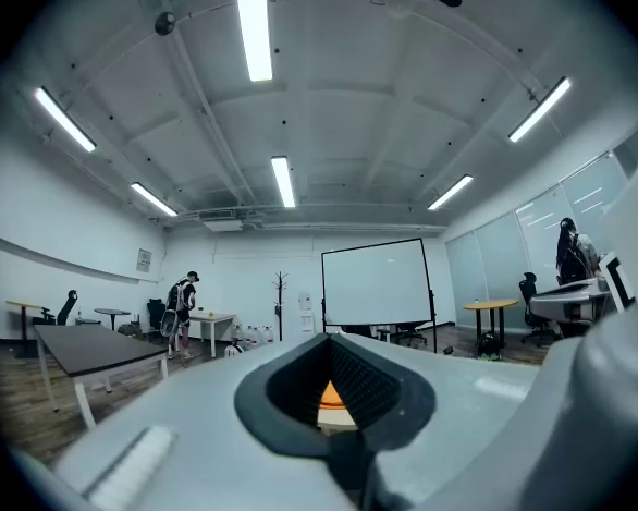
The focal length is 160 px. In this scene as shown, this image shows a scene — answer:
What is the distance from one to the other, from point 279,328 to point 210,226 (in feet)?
9.574

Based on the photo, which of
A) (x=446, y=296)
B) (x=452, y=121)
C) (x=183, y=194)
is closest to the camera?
(x=452, y=121)

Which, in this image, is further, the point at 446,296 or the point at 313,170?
the point at 446,296

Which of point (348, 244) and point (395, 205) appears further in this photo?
point (348, 244)

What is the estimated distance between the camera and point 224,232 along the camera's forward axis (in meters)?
4.116

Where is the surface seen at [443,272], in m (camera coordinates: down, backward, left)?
(0.491, -3.848, -3.426)

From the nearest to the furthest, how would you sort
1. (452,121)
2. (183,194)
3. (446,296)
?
(452,121) < (183,194) < (446,296)

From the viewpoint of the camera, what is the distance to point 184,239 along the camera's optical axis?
4020mm

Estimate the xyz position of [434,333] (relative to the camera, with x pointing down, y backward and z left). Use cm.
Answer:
(81.0, -137.1, -117.6)

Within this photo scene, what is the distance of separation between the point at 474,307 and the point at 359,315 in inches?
79.43

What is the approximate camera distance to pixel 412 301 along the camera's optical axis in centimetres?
154.1

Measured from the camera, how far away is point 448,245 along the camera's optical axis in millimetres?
3898

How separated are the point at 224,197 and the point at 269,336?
10.927ft

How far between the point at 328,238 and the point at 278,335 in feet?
8.468

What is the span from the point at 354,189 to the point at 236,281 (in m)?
3.687

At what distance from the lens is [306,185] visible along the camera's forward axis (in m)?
3.669

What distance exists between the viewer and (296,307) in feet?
11.788

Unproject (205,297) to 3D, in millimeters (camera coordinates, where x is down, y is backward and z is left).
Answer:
(1052, -3596, 2823)

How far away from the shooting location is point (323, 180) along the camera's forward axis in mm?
3540

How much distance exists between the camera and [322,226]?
12.012 feet

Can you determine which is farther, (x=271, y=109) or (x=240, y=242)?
(x=240, y=242)

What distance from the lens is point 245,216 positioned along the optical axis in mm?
3648

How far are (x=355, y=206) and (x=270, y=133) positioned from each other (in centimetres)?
268.1
